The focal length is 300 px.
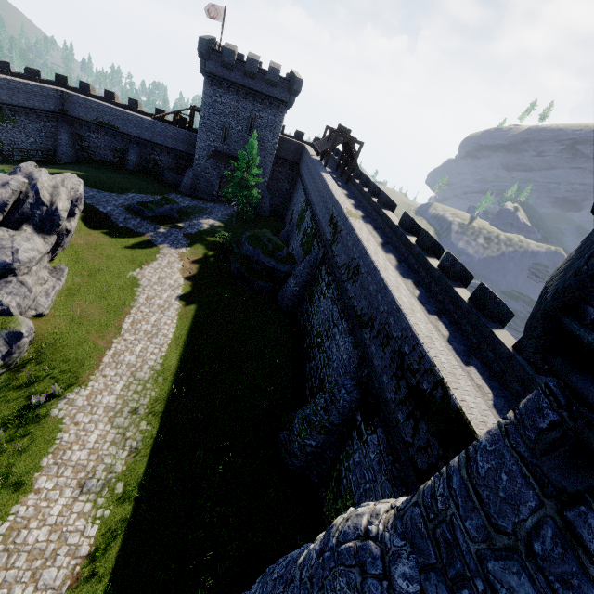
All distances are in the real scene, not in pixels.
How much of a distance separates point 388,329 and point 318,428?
6.10m

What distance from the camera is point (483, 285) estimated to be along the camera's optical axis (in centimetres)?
1266

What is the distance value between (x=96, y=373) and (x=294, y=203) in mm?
32018

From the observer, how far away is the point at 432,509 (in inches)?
169

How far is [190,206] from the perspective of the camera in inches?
1464

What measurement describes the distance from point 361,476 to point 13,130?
51.4 meters

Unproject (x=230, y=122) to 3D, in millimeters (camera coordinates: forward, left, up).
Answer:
(36844, 8232, 21703)

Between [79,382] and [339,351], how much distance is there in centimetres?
1341

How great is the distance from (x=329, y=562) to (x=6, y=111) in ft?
170

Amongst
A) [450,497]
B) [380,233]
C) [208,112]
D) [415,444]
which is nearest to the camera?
[450,497]

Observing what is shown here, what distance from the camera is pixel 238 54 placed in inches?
1602

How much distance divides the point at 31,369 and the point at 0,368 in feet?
3.61

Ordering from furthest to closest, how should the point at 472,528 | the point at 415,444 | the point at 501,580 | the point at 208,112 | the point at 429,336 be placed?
the point at 208,112 → the point at 429,336 → the point at 415,444 → the point at 472,528 → the point at 501,580

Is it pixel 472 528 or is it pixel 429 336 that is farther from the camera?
pixel 429 336

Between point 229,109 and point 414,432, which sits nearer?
point 414,432

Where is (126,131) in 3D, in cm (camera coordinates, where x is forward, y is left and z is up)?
(3925, 2251, 2189)

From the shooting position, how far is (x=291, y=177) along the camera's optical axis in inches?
1730

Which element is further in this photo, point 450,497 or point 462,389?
point 462,389

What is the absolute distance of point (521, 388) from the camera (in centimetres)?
995

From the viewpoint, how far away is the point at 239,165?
31.7m

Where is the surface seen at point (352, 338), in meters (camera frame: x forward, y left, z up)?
(14.95, -2.78, -2.08)

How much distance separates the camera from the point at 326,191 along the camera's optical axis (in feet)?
79.3

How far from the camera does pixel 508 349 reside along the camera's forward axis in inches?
420
